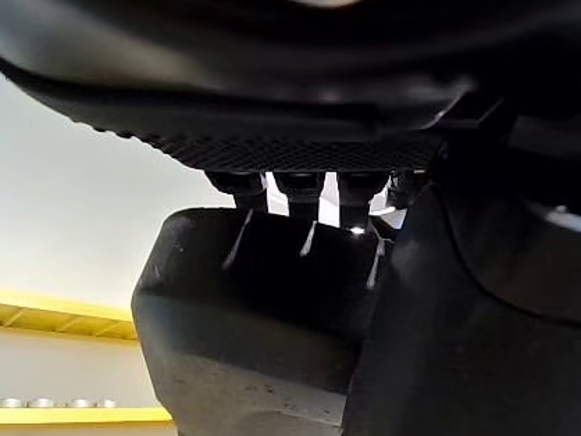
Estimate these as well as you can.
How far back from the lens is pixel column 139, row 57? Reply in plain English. Pixel column 139, row 57 lies at roughly 6 cm from the camera.
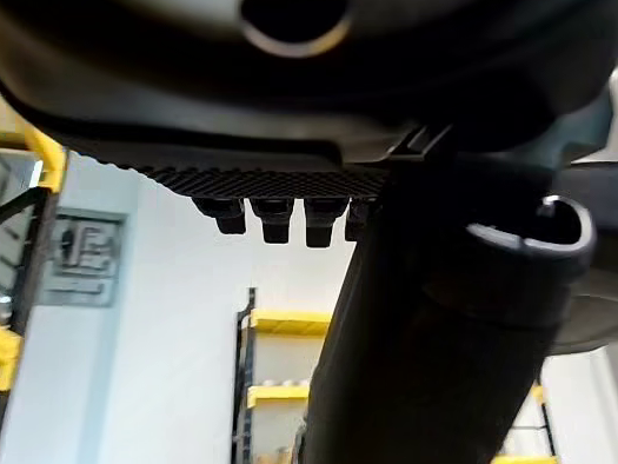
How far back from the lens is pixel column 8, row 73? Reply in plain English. Pixel column 8, row 73 lies at roughly 5 cm from the camera.
